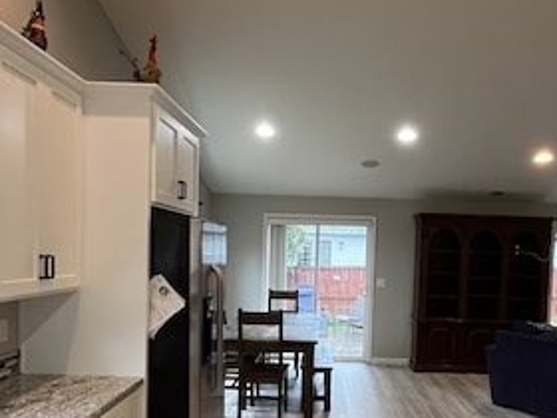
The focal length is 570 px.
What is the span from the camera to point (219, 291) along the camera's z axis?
3.50 m

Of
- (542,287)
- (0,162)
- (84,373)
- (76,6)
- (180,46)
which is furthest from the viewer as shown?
(542,287)

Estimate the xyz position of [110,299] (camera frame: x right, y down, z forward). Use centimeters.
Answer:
(-84, 47, 294)

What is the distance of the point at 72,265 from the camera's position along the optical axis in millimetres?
2883

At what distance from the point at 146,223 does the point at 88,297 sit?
1.57ft

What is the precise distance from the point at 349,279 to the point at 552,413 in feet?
12.1

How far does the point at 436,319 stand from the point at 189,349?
199 inches

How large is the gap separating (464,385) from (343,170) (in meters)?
3.02

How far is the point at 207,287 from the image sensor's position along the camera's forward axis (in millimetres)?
3355

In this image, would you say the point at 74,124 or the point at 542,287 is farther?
the point at 542,287

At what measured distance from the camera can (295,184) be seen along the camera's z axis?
25.3ft

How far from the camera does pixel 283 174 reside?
7391 mm

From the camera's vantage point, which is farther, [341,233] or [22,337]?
[341,233]

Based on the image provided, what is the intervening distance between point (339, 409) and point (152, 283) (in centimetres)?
312

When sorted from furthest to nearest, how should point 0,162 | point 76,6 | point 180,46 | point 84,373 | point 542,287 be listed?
point 542,287 > point 180,46 > point 76,6 > point 84,373 > point 0,162

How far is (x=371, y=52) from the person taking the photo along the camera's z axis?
476cm

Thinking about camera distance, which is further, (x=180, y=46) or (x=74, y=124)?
(x=180, y=46)

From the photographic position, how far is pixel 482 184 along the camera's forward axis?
7.33 meters

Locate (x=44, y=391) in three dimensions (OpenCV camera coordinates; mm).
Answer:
(-1043, 832, 2604)

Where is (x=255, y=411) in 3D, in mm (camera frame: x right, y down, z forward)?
(-206, 1920, 5239)

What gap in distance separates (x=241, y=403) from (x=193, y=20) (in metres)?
3.12

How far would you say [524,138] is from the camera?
6036 mm

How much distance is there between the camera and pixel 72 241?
2887 mm
